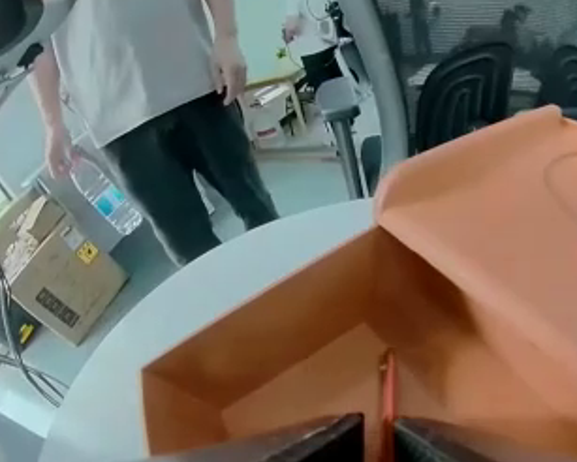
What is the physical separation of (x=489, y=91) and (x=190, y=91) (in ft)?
1.991

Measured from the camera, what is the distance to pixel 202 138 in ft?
2.427

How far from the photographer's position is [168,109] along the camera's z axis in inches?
25.84

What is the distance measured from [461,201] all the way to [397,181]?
0.027m

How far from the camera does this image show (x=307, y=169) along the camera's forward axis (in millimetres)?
2554

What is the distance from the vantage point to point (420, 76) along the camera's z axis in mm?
324

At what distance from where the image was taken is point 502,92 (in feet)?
1.002

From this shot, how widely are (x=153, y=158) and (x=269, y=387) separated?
26.96 inches

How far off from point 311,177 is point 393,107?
83.16 inches

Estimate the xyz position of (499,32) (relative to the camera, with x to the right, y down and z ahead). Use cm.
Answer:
(22.5, -25.8, 25.3)

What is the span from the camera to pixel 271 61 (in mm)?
3259

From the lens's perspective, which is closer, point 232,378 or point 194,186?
point 232,378

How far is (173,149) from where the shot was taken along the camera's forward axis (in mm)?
721

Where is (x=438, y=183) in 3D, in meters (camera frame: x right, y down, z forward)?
(0.061, -0.022, 0.109)

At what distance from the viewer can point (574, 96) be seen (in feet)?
0.874

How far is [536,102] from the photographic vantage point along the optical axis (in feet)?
0.965

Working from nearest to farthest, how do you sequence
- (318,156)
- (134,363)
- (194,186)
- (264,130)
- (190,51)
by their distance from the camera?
(134,363) → (190,51) → (194,186) → (318,156) → (264,130)

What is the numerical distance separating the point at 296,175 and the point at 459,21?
2300mm

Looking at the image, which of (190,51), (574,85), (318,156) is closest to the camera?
(574,85)

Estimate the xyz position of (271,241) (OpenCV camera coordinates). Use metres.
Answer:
(-0.015, 0.009, 0.257)

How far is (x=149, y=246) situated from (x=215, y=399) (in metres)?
2.497

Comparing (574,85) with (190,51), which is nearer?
(574,85)

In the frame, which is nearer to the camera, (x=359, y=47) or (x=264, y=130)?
(x=359, y=47)
